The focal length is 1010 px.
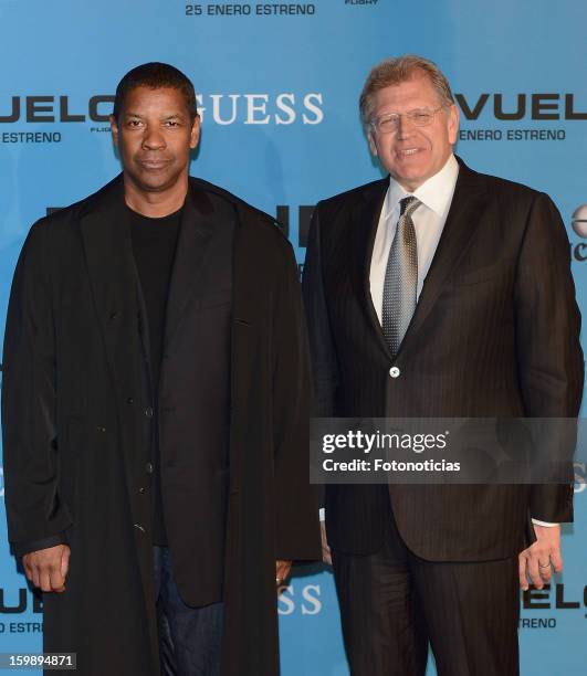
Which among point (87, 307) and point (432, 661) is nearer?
point (87, 307)

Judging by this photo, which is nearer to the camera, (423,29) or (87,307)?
(87,307)

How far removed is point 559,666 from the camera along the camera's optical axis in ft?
12.4

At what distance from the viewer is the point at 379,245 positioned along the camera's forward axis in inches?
114

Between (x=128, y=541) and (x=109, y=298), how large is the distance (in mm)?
651

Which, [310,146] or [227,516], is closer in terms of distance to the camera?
[227,516]

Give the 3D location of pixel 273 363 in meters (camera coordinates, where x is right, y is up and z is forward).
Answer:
(-0.06, -0.07, 2.81)

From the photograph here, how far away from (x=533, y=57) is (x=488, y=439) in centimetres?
158

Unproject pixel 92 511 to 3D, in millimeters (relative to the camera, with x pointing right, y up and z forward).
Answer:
(-542, -469, 2734)

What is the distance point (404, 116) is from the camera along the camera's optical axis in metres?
2.77

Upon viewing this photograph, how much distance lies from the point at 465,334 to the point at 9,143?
1907mm

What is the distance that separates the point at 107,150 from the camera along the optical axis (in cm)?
370

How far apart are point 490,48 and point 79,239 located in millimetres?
1729

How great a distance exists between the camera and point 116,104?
278 cm

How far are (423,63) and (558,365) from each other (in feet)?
3.00

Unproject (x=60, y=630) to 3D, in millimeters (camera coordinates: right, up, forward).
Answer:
(-646, -810, 2811)

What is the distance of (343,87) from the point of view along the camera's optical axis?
3.65 m

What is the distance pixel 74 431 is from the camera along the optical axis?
2.72 meters

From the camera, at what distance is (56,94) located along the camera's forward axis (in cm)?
366

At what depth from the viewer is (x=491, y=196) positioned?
2.79 m

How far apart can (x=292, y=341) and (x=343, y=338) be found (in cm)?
14
